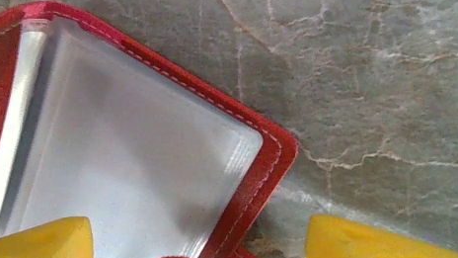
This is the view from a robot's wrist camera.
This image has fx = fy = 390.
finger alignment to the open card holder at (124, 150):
left 1 inch, up 0 inches
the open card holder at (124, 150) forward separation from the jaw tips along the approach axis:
1 inch
